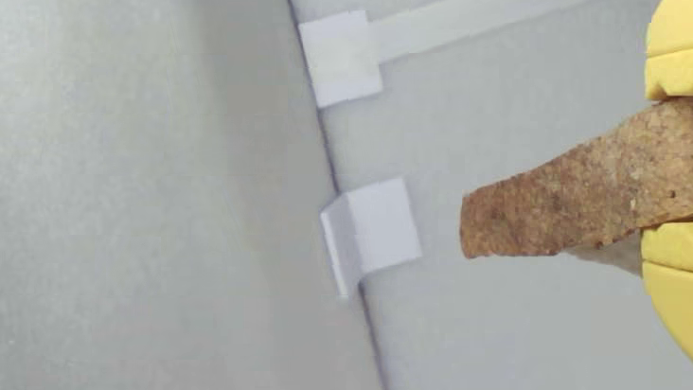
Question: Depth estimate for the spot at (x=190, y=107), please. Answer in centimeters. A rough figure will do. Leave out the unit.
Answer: 47

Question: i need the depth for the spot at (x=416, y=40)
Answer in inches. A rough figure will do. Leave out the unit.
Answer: 25

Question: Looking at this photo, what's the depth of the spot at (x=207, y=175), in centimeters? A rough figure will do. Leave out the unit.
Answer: 49

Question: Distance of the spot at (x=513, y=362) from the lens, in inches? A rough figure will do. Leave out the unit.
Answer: 27

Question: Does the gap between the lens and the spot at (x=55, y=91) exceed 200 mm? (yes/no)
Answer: yes

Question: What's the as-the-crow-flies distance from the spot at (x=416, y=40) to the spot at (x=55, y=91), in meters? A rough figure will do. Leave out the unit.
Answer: 0.34

